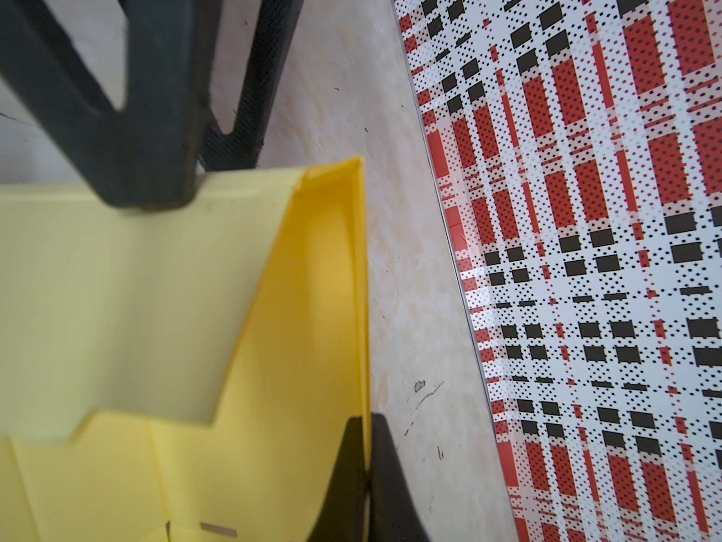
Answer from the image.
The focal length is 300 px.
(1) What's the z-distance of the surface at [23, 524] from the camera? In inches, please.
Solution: 4.4 in
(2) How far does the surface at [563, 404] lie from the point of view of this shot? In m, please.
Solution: 0.439 m
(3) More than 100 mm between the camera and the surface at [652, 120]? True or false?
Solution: true
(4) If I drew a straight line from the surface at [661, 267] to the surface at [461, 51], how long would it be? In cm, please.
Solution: 36.2 cm
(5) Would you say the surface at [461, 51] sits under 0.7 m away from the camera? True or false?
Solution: true
